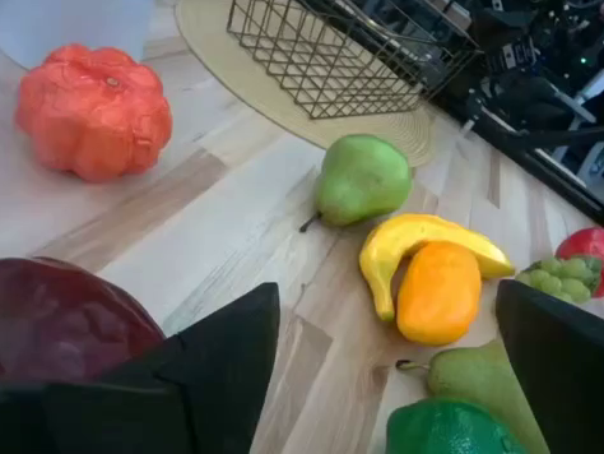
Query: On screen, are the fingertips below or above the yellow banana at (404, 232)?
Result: below
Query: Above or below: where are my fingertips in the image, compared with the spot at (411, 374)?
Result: above
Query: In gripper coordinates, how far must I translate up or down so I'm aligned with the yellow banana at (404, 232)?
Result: 6.2 cm down
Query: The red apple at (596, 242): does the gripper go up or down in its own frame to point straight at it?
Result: down
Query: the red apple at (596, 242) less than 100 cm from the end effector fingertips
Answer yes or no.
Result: yes
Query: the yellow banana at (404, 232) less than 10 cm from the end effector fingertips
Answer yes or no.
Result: no
